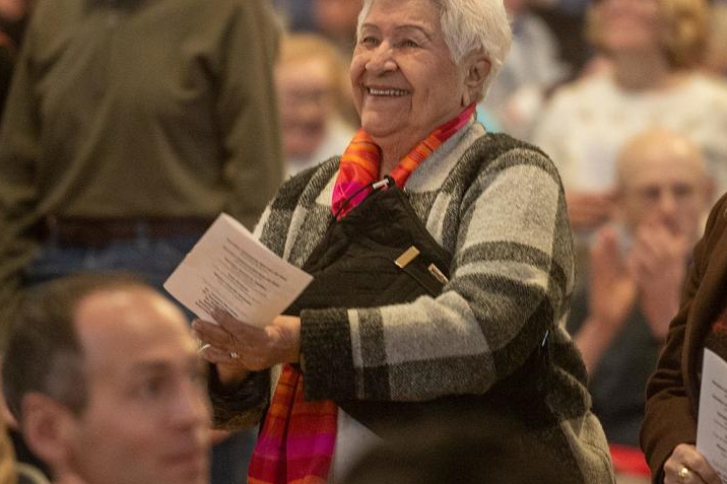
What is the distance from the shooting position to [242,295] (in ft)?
20.5

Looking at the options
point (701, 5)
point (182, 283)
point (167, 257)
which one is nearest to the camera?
point (182, 283)

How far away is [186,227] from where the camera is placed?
9472mm

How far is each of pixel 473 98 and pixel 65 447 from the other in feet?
6.35

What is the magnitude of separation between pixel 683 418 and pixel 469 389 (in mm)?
576

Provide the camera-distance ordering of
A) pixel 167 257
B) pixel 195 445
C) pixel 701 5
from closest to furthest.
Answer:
pixel 195 445 < pixel 167 257 < pixel 701 5

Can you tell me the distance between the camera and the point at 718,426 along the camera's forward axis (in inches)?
250

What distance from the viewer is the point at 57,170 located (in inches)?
382

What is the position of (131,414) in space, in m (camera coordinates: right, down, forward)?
(-0.32, 0.24, 5.24)

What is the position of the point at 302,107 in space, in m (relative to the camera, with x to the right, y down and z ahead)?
(-0.21, -0.45, 12.60)

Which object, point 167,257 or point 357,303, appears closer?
point 357,303

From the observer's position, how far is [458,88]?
696cm

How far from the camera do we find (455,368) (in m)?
6.37

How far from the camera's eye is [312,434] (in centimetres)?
662

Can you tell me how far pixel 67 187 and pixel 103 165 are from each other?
0.43 ft

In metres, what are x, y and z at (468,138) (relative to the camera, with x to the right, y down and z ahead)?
(0.19, -0.19, 6.90)

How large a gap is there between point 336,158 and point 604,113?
488cm

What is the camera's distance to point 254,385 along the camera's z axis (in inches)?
272

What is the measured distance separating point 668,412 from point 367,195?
688mm

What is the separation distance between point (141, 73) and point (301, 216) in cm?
254

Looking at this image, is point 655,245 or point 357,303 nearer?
point 357,303

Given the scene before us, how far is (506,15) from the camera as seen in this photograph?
7083mm

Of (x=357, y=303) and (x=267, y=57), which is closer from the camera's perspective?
(x=357, y=303)
